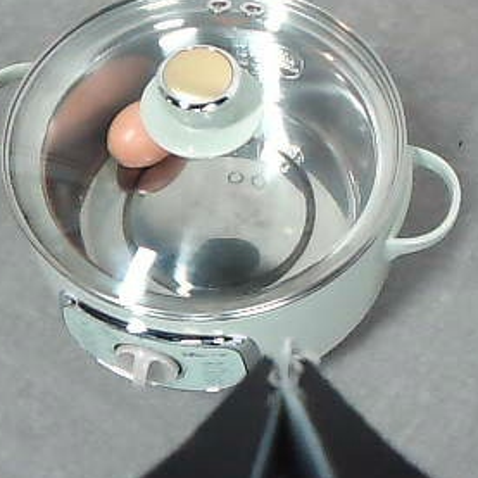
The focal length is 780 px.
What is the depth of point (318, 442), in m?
0.098
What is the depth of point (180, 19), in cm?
51.5
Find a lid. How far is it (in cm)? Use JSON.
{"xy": [233, 244], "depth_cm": 55.6}
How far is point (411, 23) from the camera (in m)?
0.689
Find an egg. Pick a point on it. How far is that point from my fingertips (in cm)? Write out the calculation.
Where the fingertips would meet: pixel (291, 373), depth: about 13.4 cm
Egg: pixel (133, 147), depth: about 52.4 cm
Forward = object depth - fingertip depth = 52.4 - 13.4 = 39.0 cm
Right of the fingertips: about -10.6 cm
Down from the fingertips: about -7.7 cm
Distance = sqrt(forward^2 + right^2 + down^2) = sqrt(39.0^2 + (-10.6)^2 + (-7.7)^2) = 41.1 cm
